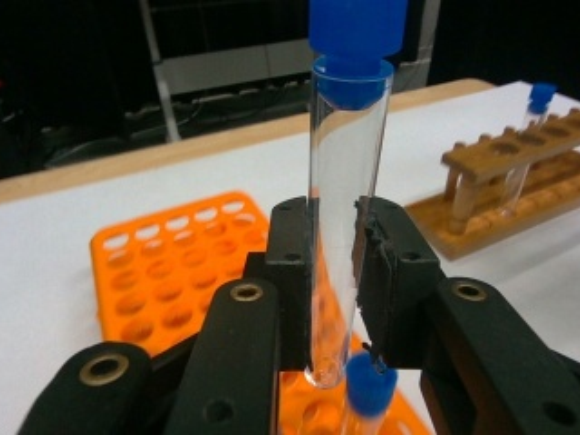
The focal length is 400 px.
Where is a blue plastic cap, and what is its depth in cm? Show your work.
Location: (370, 385)
Edge pixels: (347, 384), (394, 384)
Apparent size = 394 - 347 = 47 px
Physical size ~ 1.2 cm
Depth = focal length * physical size / apparent size = 400 * 1.2 / 47 = 10.2 cm
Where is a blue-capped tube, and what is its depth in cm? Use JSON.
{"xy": [357, 26], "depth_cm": 5.1}
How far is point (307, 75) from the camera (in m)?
2.37
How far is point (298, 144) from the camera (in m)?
0.50
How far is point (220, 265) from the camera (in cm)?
26.1
